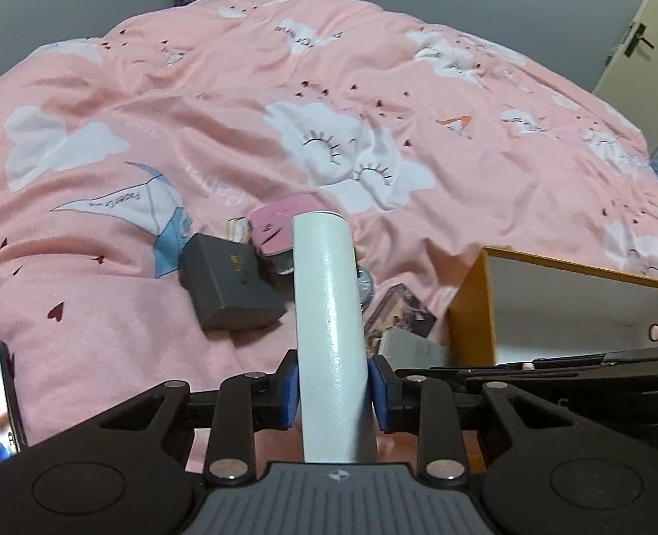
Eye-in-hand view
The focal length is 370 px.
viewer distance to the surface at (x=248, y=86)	18.5 inches
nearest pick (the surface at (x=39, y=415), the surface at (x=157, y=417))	the surface at (x=157, y=417)
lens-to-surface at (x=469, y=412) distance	3.4 inches
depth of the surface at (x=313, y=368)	4.9 inches
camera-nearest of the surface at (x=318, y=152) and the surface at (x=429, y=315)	the surface at (x=429, y=315)
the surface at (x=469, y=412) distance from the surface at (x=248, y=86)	20.0 inches
